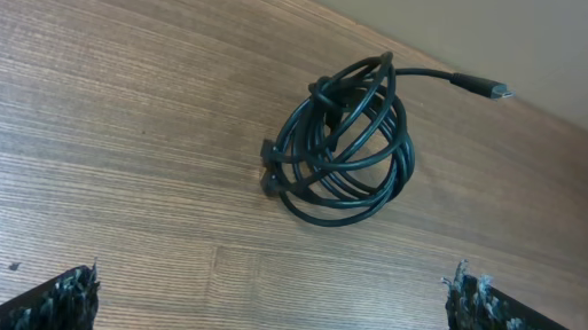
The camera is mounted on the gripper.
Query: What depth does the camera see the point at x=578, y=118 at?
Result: 594 mm.
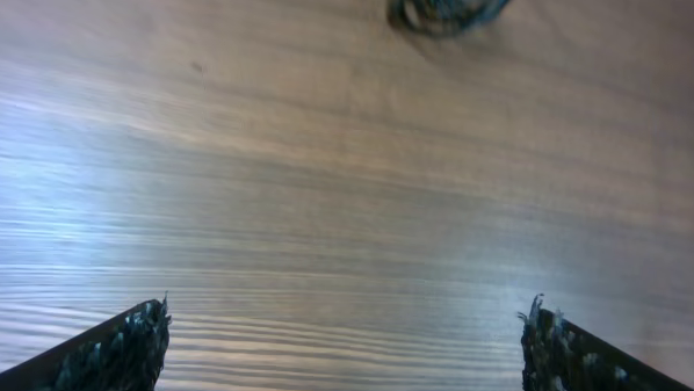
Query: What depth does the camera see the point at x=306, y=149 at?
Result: 307 mm.
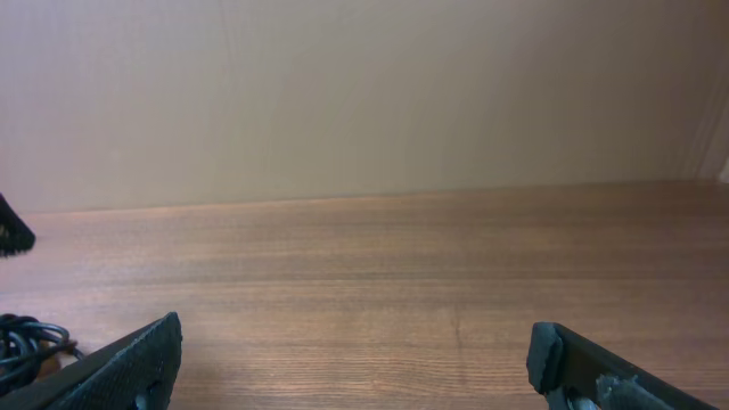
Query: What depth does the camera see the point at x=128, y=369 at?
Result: 73 mm.
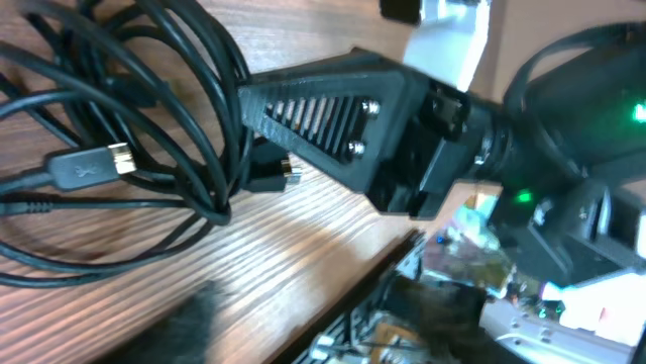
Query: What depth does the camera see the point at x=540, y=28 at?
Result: 704 mm.
